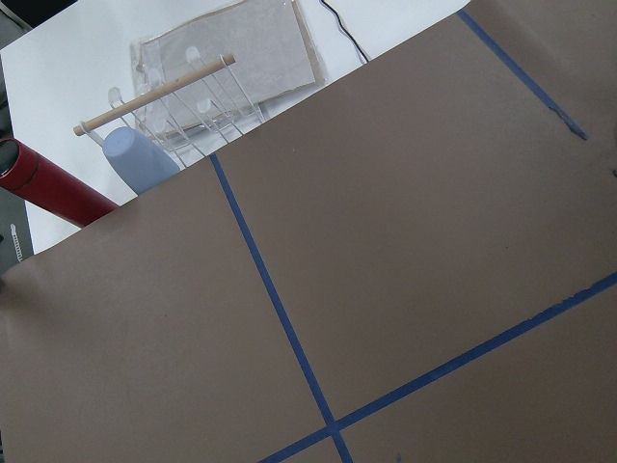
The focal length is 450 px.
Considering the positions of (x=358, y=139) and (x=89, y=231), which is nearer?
(x=358, y=139)

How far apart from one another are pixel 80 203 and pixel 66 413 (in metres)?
0.300

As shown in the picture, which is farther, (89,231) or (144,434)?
(89,231)

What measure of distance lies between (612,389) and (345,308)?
0.269 meters

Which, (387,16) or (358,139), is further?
(387,16)

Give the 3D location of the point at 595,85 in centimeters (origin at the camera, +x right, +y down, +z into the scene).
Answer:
(34.1, -17.7, 53.1)

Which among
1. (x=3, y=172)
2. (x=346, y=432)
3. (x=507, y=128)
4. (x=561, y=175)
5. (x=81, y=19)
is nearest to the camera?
(x=346, y=432)

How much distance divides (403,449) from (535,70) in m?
0.472

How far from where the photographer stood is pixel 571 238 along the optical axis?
47.7cm

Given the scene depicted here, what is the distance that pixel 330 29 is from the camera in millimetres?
815

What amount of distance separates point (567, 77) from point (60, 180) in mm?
691

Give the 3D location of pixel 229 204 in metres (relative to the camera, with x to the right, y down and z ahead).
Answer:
(-0.108, -0.041, 0.612)

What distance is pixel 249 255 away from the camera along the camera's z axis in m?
0.576

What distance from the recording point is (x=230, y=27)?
86.8cm

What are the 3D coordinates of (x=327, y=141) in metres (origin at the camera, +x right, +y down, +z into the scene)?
(0.025, -0.125, 0.605)

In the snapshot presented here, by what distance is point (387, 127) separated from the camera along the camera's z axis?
0.588 metres

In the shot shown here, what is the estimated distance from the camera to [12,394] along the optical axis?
59.6cm

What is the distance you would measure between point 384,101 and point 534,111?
185mm

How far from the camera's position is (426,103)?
0.584 m

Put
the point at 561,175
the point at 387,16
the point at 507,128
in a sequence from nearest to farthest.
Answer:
the point at 561,175
the point at 507,128
the point at 387,16

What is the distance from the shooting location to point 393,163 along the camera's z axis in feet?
1.858

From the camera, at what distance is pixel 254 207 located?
23.55 inches

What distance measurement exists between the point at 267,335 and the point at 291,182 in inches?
7.91
